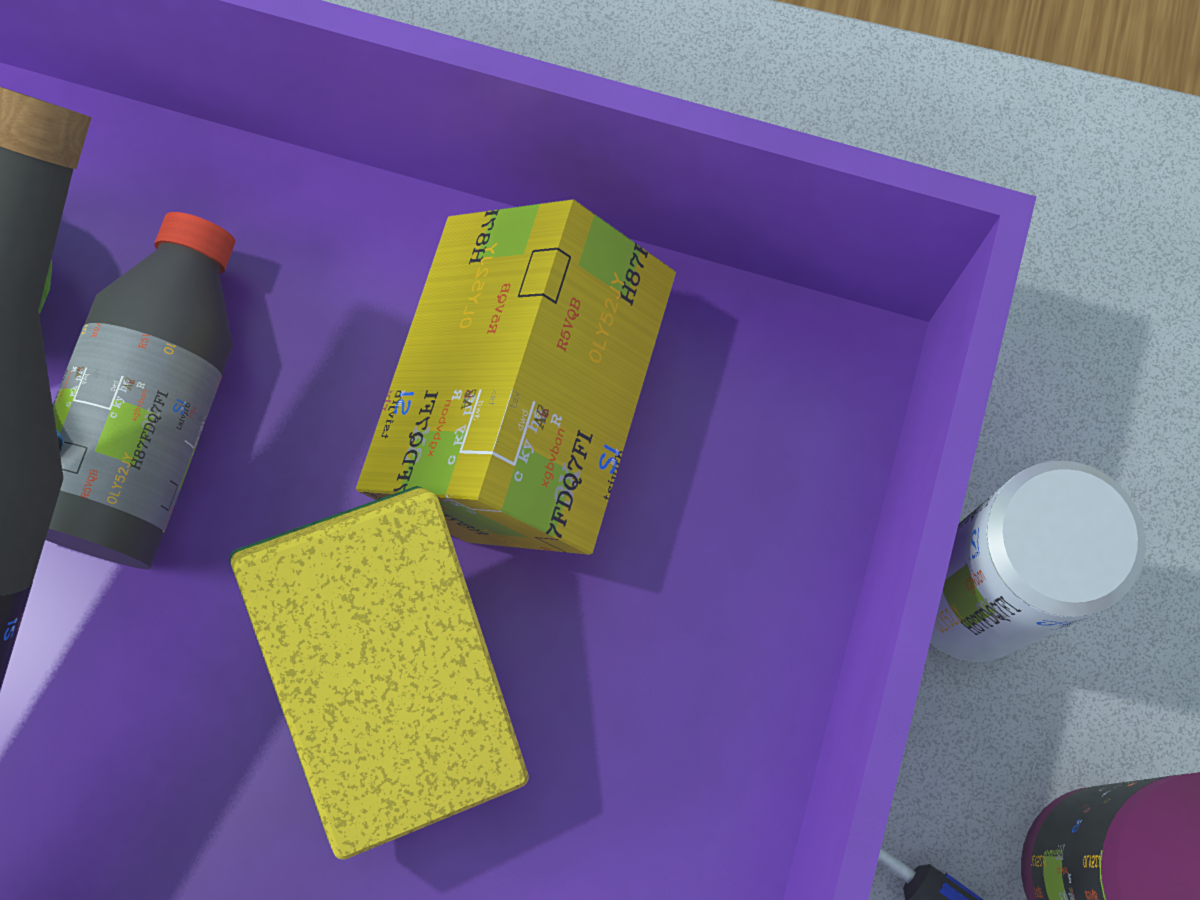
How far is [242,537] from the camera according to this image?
652mm

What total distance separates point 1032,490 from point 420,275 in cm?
28.4

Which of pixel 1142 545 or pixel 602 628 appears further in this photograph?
pixel 602 628

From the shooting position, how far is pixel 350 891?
2.028 feet

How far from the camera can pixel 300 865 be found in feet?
2.035

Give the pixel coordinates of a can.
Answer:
[1037, 560]

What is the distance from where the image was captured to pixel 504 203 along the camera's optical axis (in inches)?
27.21

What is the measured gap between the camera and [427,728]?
22.22 inches

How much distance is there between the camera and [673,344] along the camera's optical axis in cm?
67.6

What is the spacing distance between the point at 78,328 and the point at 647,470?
249 mm

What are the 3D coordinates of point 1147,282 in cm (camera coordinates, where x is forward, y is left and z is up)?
(69.1, -23.9, 7.3)

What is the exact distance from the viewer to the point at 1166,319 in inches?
27.04

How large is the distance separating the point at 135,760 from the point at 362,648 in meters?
0.136

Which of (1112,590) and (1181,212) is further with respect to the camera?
(1181,212)

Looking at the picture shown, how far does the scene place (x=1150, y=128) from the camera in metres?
0.709

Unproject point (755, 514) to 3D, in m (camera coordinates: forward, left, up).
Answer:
(0.659, -0.065, -0.027)

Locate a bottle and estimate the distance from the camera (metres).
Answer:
(141, 394), 0.609 metres

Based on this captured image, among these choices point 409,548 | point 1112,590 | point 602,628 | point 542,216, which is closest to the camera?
point 1112,590

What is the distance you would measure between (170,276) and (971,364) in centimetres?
31.1
